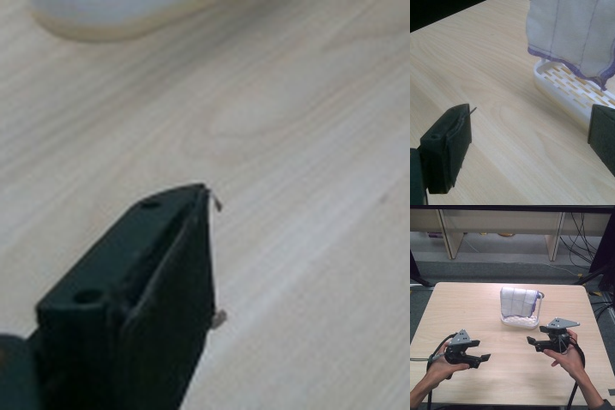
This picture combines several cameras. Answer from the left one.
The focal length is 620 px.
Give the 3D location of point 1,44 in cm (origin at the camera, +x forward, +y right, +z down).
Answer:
(28.9, -8.3, -6.8)

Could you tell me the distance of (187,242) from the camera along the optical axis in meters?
0.086

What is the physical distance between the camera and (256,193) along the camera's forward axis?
0.233 meters

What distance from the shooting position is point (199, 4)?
288mm

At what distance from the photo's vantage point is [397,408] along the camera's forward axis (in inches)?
7.20

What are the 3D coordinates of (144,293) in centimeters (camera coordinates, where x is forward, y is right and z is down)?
(7.4, -0.6, 1.0)

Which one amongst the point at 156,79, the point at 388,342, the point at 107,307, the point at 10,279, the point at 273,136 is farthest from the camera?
the point at 156,79

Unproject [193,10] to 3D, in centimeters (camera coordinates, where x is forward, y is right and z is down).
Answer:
(28.8, -0.4, -8.8)

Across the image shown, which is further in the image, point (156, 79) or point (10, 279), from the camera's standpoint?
point (156, 79)

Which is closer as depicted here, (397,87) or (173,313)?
(173,313)

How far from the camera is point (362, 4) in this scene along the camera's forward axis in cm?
29.3

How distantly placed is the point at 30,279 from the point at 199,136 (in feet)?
0.259

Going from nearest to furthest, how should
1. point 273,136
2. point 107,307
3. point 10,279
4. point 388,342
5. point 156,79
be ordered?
point 107,307, point 388,342, point 10,279, point 273,136, point 156,79

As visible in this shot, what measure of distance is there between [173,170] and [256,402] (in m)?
0.093

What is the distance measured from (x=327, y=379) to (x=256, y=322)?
29 mm

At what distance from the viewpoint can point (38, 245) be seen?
229mm

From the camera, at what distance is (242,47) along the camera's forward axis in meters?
0.280

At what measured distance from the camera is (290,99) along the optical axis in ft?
0.852

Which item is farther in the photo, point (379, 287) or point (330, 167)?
point (330, 167)

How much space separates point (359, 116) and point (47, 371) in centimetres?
20.5

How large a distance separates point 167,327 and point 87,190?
167 mm

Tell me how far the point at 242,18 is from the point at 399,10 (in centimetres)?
7.7

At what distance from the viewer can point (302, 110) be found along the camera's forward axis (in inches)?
10.06
